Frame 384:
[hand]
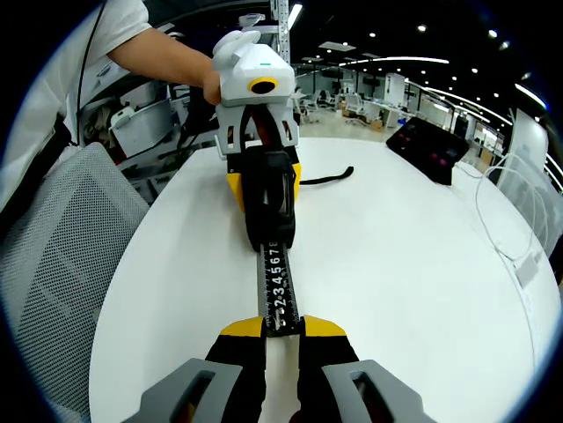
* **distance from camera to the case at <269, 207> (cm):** 15.1
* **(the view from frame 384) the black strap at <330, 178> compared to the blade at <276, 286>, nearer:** blade
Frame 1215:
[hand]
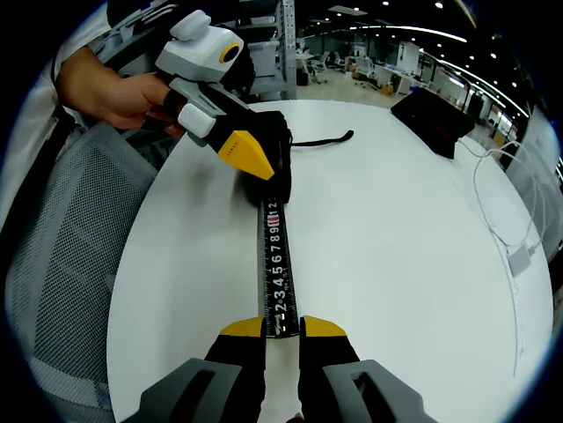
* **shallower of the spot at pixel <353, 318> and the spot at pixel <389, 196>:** spot at pixel <353, 318>
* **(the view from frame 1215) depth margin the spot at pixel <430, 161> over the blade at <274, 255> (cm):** 12.7
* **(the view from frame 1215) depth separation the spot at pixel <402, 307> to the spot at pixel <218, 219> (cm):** 6.4
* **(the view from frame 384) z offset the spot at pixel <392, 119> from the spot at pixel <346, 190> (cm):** 316.0
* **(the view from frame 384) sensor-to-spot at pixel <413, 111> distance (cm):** 365.9
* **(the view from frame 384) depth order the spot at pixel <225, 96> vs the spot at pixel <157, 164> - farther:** spot at pixel <157, 164>
